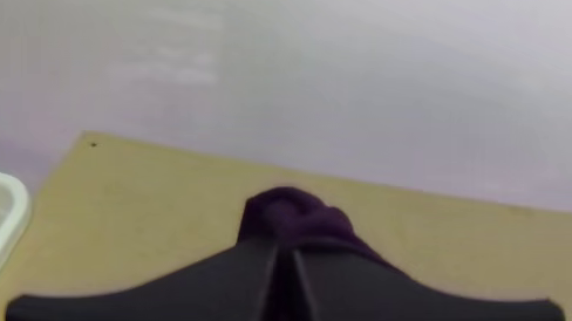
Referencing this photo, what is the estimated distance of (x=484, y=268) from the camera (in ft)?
1.321

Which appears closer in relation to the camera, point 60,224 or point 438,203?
point 60,224

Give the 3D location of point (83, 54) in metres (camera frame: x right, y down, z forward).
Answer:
(-0.306, -0.157, 0.542)

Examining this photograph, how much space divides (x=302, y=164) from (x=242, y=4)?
261 mm

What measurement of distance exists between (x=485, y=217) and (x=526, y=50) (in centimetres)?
25.1

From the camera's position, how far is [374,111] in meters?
0.572

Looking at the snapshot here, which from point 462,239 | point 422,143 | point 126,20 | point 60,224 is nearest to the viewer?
point 60,224

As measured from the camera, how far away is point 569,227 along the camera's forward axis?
487 mm

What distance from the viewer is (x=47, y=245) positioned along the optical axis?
324 mm

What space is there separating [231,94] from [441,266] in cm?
36.1

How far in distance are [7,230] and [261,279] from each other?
356mm

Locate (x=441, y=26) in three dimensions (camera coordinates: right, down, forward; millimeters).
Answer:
(209, -178, 494)

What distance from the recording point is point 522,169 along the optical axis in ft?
2.009

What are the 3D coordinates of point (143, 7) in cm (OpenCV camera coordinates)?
(-19.5, -20.7, 50.1)

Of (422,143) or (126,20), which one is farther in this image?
(422,143)

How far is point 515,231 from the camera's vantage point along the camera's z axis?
0.464 meters

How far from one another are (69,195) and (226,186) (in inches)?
6.82

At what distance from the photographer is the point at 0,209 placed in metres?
0.364

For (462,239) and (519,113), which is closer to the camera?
(462,239)

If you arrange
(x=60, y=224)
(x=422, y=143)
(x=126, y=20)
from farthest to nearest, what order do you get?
(x=422, y=143) → (x=126, y=20) → (x=60, y=224)

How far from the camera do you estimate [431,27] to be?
49.6 centimetres

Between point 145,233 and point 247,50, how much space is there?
0.938 ft

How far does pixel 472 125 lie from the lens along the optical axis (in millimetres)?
574
